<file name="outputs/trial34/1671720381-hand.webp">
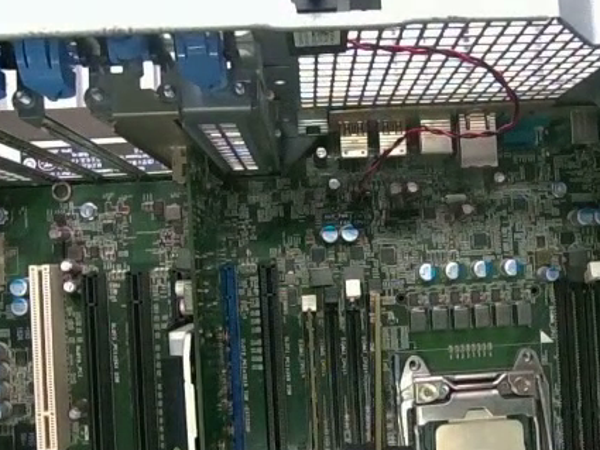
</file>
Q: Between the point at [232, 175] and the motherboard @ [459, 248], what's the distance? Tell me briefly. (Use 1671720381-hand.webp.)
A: It comes to 0.115 m.
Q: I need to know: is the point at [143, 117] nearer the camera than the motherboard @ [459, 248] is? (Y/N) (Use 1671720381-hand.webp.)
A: Y
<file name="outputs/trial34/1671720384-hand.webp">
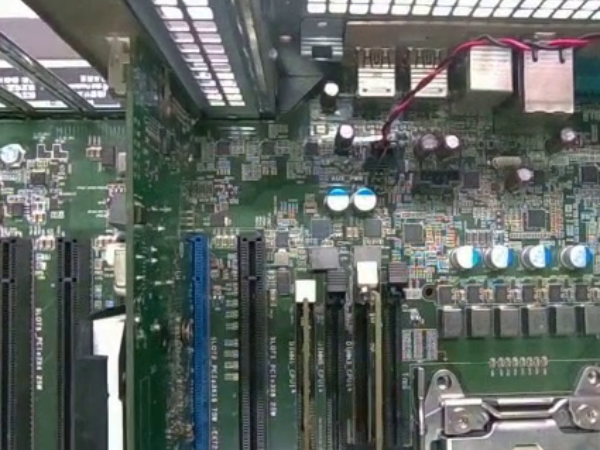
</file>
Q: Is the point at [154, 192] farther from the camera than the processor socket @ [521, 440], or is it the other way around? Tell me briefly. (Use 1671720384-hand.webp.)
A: The processor socket @ [521, 440], it's more distant.
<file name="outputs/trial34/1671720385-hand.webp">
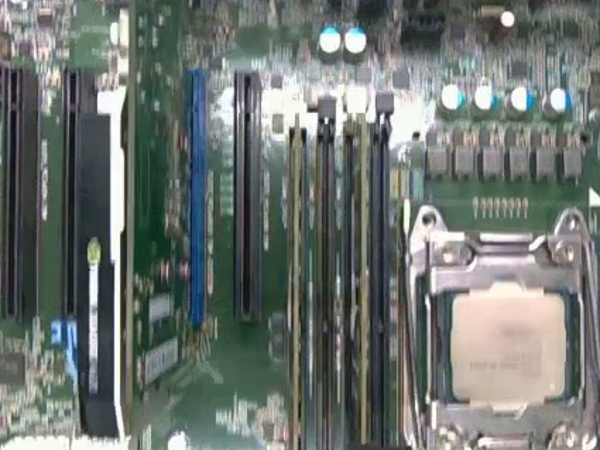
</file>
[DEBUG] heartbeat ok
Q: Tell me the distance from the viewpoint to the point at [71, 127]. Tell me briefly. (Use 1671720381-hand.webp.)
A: 0.184 m, roughly.
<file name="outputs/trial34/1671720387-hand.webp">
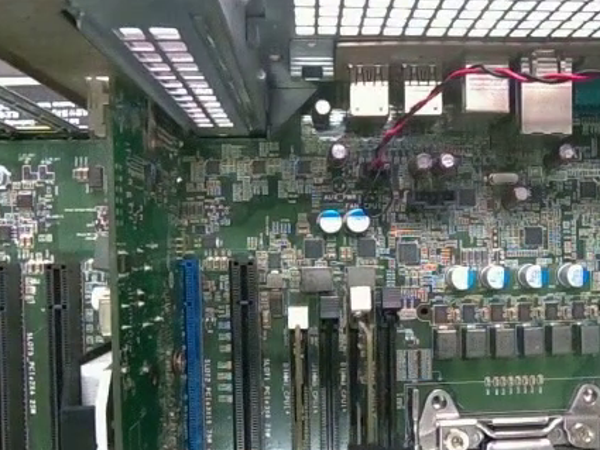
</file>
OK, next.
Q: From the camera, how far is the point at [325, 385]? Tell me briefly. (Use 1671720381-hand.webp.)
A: Estimated at 0.263 m.
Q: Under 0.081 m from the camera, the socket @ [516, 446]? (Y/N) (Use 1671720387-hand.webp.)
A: N
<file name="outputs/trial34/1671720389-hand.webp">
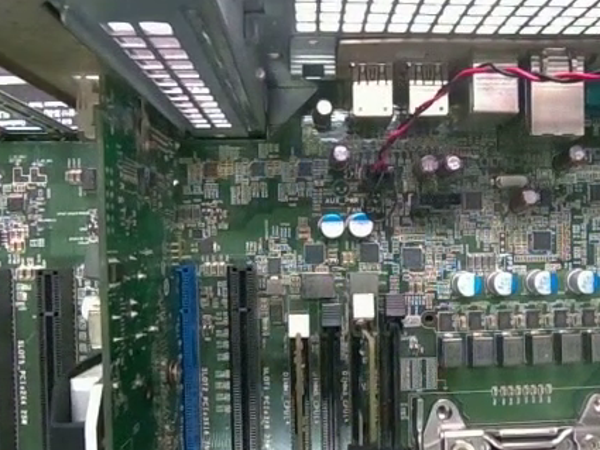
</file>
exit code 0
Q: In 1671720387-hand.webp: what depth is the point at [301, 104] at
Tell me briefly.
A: Maybe 0.199 m.
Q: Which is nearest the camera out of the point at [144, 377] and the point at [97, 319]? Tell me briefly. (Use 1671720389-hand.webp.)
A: The point at [144, 377] is closer to the camera.
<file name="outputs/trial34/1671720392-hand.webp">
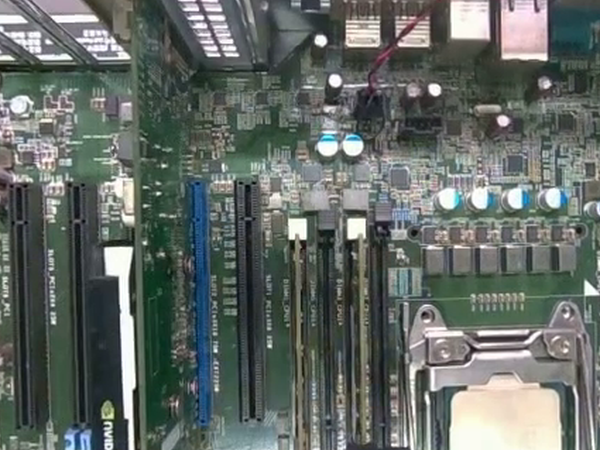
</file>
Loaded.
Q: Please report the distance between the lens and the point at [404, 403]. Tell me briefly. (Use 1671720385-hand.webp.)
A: That's 0.202 m.
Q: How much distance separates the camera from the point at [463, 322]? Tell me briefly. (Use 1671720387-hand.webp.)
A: It's 0.195 m away.
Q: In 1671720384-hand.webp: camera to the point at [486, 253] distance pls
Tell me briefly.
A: The depth is 0.197 m.
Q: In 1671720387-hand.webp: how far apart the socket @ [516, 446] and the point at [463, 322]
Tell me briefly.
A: I get 0.048 m.
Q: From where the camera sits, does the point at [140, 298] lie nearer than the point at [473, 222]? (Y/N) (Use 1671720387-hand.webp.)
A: Y
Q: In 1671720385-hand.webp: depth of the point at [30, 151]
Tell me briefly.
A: Roughly 0.211 m.
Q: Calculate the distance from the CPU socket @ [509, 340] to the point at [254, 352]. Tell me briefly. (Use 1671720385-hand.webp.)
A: I'd say 0.094 m.
